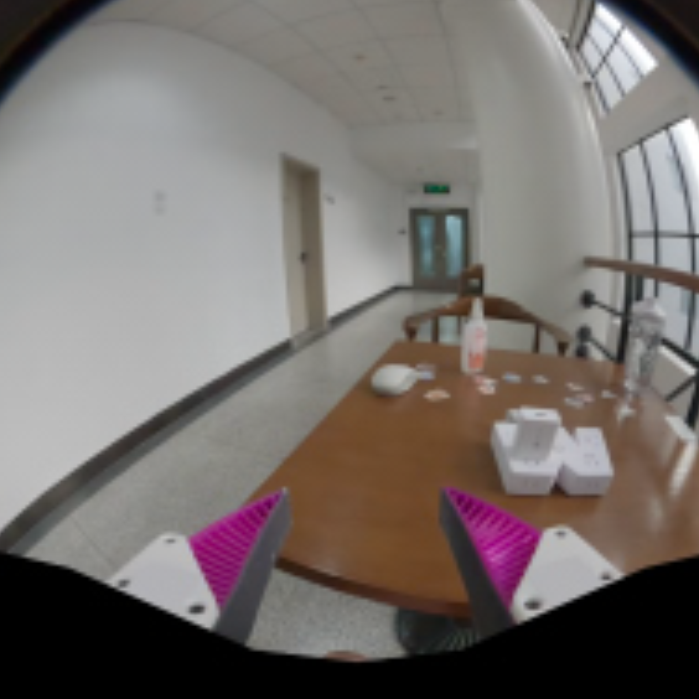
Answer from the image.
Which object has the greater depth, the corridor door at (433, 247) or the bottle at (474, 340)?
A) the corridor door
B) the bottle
A
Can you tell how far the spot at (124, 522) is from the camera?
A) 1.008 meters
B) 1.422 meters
A
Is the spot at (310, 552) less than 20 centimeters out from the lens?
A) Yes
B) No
B
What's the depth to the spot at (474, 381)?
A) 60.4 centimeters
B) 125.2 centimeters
A
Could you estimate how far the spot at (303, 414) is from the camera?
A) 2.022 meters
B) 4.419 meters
A
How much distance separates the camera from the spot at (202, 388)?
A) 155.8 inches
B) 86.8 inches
B
